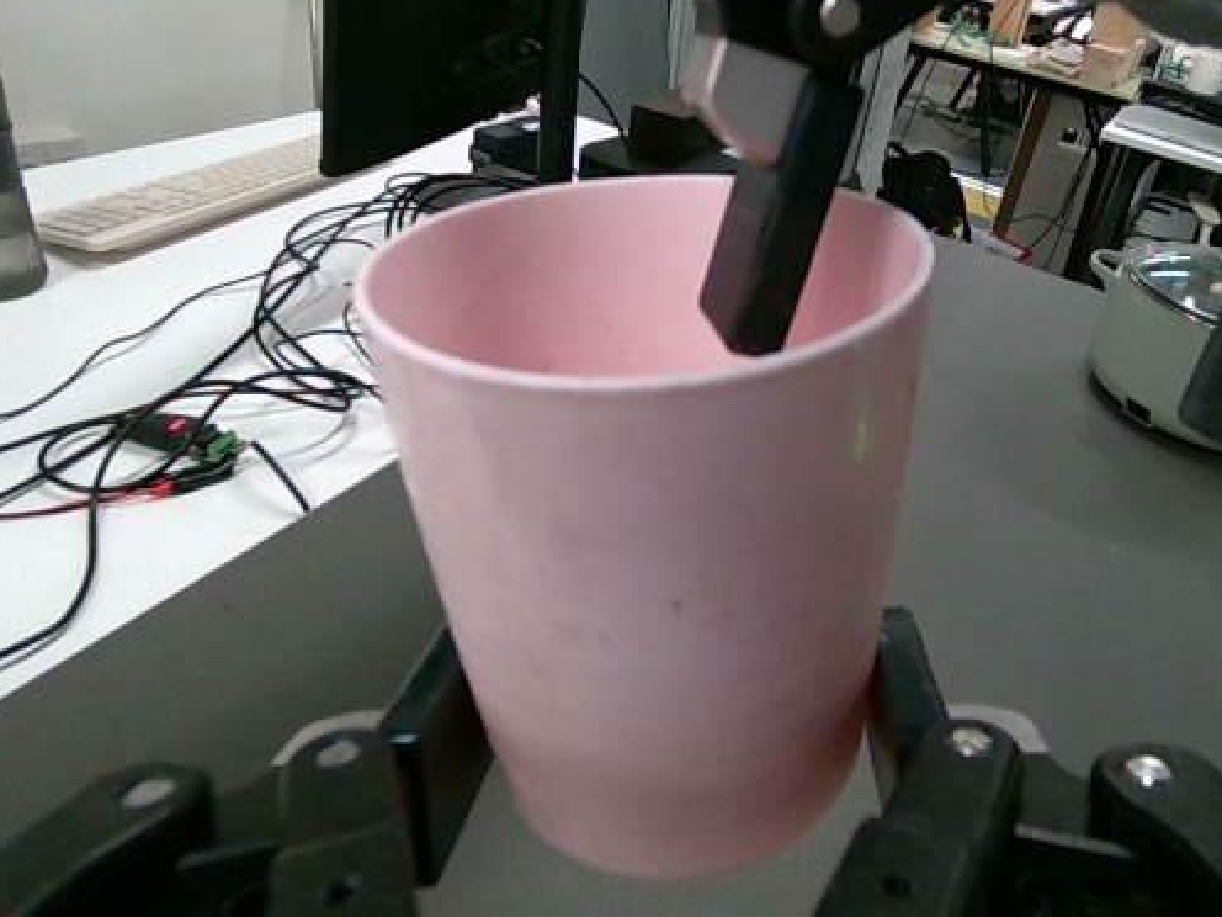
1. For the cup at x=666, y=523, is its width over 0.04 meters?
yep
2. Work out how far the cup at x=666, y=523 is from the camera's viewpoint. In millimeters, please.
about 95 millimeters
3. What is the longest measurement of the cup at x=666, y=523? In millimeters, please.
about 97 millimeters
